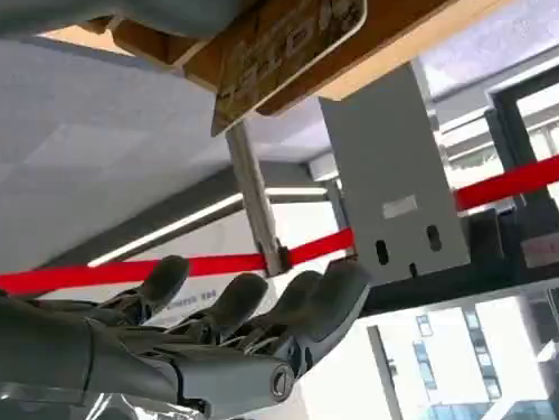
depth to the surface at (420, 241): 93.7 cm
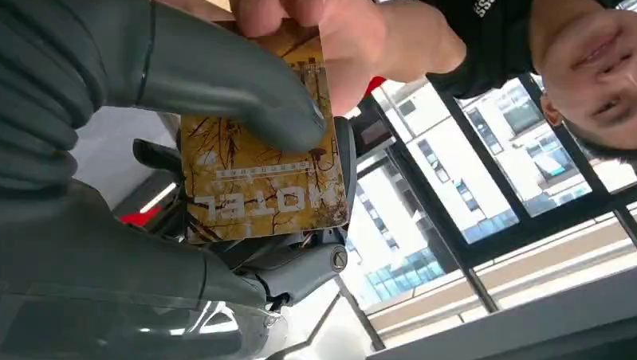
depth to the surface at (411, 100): 384.8 cm
